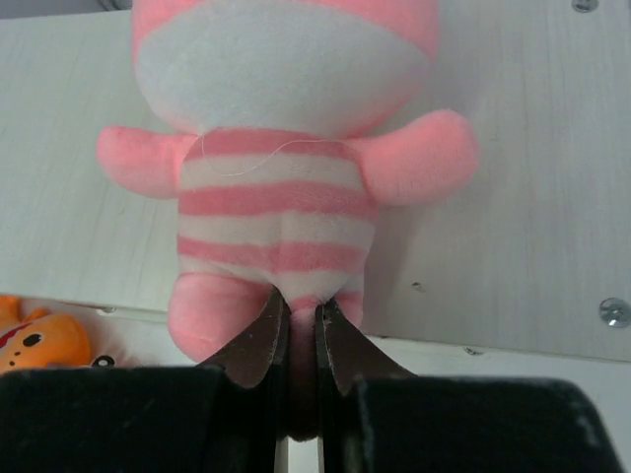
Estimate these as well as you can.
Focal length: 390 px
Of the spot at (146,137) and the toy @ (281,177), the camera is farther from the spot at (146,137).
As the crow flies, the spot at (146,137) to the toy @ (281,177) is 6.0 cm.
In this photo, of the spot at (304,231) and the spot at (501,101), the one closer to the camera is the spot at (304,231).
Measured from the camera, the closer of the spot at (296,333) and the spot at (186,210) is the spot at (296,333).
